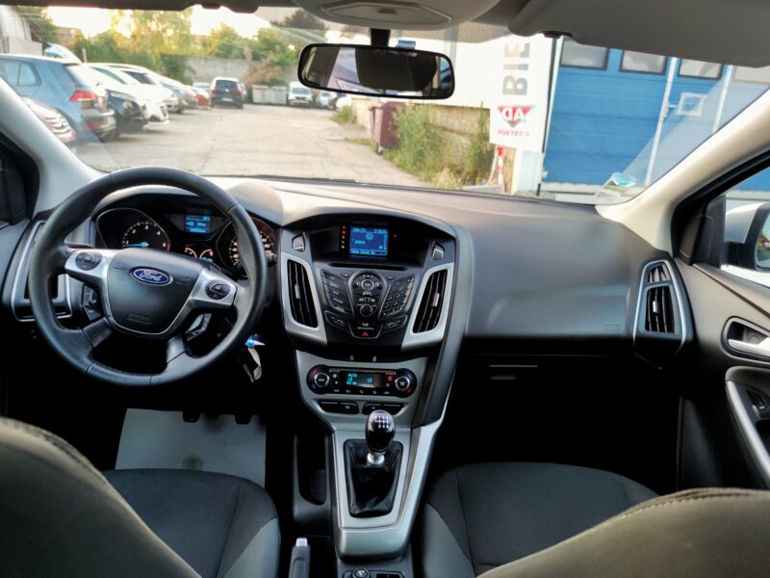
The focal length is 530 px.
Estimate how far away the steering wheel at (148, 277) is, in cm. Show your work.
Edge pixels: (28, 277), (268, 277)
Real size ≈ 41.1 cm
Size in pixels = 268 - 28 = 240 px
Distance from the camera = focal length · real size / size in pixels = 530 · 41.1 / 240 = 90.8 cm
